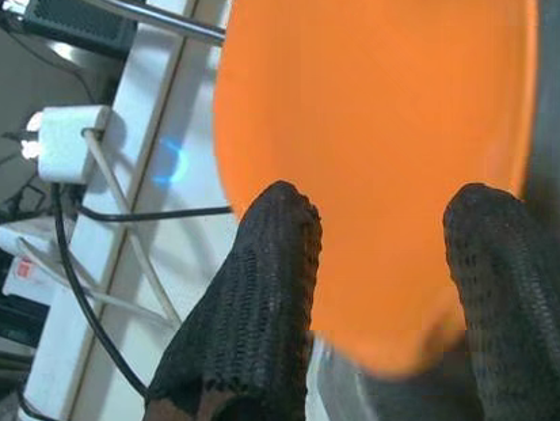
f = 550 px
What's the camera's distance to the spot at x=151, y=201? Roughly is fine. Reply in plain English. -> The camera is separated from the spot at x=151, y=201 by 52cm.
what is distance between the spot at x=170, y=318 and the spot at x=151, y=201
Roughly is fine. Reply in plain English. -> The direct distance between the spot at x=170, y=318 and the spot at x=151, y=201 works out to 11cm.
Where along the depth axis is the spot at x=250, y=25, counting from the camera? Roughly is fine. Reply in plain English. -> Relative to the camera, the spot at x=250, y=25 sits at a depth of 27cm.
How far is the spot at x=250, y=25 from the spot at x=277, y=304? Roughly is fine. Reply in plain English. -> A string stretched from the spot at x=250, y=25 to the spot at x=277, y=304 would measure 23cm.
The spot at x=82, y=196 further away than the spot at x=262, y=273? -> yes
